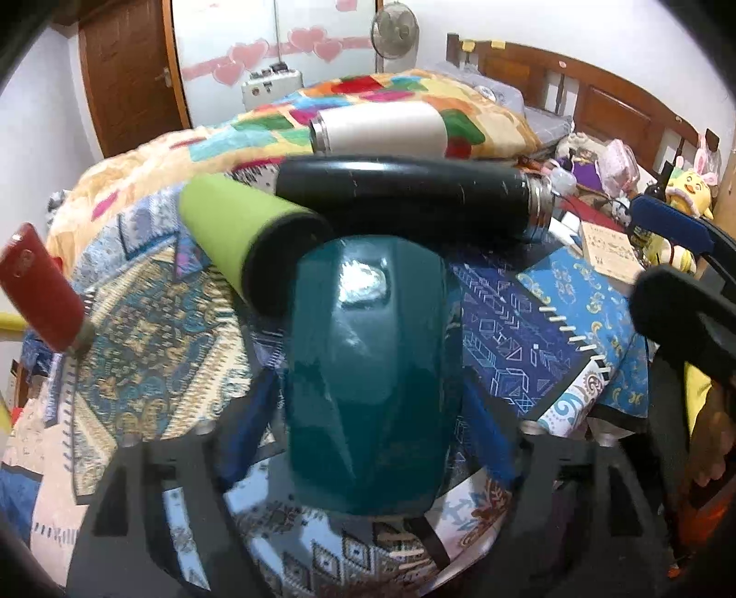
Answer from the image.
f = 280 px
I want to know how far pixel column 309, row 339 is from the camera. 0.078 m
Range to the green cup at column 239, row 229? 0.135 m
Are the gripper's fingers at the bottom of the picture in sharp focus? No, they look blurry compared with the objects in the middle of the picture.
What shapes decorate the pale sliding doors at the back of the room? Pink hearts
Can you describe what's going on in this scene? A gripper is reaching toward a glossy dark teal object, with green, black and white cylindrical items lying just beyond it on a patterned patchwork surface. Behind them is a bed with a colourful cover and a wooden headboard, with a door and a fan further back. On the right, toys and other belongings are piled up.
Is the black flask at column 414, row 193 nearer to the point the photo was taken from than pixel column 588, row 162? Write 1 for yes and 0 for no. 1
